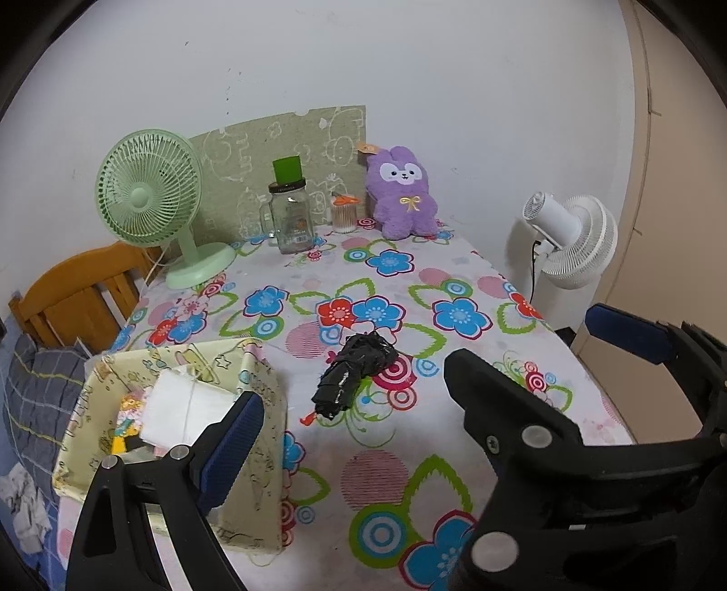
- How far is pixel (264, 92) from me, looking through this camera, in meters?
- Roughly 0.428 meters from the viewpoint.
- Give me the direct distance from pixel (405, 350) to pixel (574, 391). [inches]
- About 8.4 inches, straight-line.
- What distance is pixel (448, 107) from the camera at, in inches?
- 20.4 inches.
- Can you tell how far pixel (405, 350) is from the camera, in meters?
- It's roughly 0.325 meters from the lens.
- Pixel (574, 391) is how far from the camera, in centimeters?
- 25.1 centimeters or so.
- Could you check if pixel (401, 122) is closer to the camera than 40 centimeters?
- No
